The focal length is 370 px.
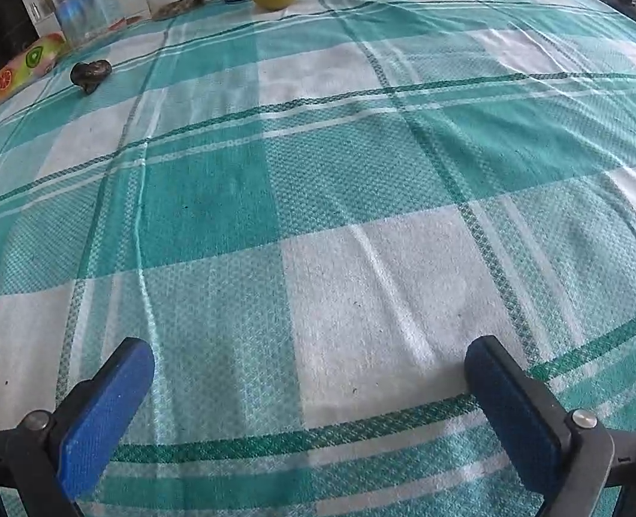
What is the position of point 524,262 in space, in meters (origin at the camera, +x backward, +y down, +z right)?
(-0.129, 0.003, 0.081)

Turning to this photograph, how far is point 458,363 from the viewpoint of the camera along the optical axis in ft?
0.37

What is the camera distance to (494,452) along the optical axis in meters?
0.09

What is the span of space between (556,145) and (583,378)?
0.13 metres

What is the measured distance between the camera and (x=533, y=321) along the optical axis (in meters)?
0.12

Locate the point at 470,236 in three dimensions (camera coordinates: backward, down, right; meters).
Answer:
(-0.139, -0.008, 0.061)

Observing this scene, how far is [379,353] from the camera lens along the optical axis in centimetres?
11.8

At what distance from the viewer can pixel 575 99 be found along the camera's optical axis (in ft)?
0.61

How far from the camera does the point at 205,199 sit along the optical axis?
0.17 metres

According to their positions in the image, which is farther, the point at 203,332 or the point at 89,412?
the point at 203,332

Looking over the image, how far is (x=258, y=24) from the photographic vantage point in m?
0.30

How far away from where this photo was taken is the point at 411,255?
0.14 meters

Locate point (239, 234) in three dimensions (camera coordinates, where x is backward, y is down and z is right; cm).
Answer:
(-15.4, -1.0, -3.3)

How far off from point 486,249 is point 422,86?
0.404 ft

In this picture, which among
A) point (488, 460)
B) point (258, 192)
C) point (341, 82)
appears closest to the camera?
point (488, 460)

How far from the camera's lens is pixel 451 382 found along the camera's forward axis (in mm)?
109

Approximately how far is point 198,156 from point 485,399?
177mm

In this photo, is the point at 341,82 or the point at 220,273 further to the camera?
the point at 341,82

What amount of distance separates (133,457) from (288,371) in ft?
0.21

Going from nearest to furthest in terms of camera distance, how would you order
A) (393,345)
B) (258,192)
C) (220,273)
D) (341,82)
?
1. (393,345)
2. (220,273)
3. (258,192)
4. (341,82)

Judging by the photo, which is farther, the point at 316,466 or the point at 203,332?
the point at 203,332

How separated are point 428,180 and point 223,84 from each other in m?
0.16

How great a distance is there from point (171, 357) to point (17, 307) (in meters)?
0.10
